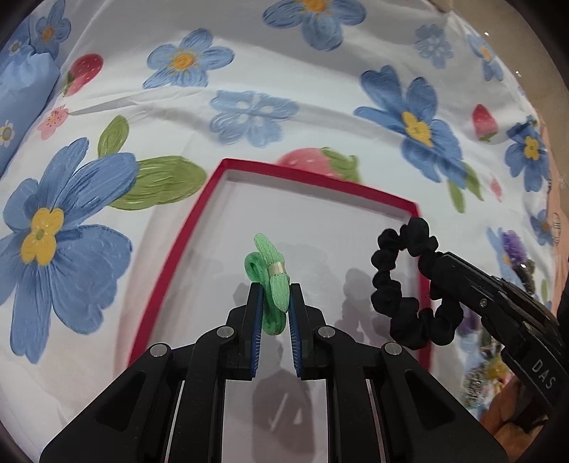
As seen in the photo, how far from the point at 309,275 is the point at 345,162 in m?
0.144

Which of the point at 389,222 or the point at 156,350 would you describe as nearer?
the point at 156,350

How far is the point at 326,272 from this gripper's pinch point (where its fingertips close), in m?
0.068

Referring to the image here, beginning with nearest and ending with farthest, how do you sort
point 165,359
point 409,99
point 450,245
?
point 165,359
point 450,245
point 409,99

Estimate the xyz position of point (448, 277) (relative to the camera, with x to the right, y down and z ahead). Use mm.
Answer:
(98, 24, 93)

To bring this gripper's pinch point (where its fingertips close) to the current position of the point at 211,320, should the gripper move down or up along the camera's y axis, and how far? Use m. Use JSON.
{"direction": "down", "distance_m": 0.029}

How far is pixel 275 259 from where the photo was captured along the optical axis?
0.398 feet

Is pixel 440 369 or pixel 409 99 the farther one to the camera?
pixel 409 99

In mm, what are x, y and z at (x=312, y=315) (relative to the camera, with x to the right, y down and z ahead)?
(17, 36, 92)

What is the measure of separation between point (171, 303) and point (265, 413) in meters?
0.108

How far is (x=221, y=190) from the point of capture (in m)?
0.210

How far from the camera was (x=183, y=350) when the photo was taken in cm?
7.2

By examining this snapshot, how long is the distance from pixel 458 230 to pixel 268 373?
0.964ft

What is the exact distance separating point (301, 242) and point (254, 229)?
43 mm

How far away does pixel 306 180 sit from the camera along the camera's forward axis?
21.4 centimetres

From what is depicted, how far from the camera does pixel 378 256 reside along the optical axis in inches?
5.09

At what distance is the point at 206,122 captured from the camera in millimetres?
238

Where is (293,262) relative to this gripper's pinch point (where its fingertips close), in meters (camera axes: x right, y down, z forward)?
(0.017, -0.011, 0.054)

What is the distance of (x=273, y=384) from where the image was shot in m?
0.131

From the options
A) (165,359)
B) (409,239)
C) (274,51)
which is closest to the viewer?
(165,359)

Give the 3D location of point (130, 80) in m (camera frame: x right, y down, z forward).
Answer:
(-0.236, -0.253, 0.234)

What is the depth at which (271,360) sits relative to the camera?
5.53 inches

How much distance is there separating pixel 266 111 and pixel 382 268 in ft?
0.760

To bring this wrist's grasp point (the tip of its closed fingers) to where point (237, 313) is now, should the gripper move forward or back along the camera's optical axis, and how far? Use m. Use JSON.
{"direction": "back", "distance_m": 0.035}

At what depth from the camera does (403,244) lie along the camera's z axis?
12.4 cm

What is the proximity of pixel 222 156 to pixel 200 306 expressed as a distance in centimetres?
16.7
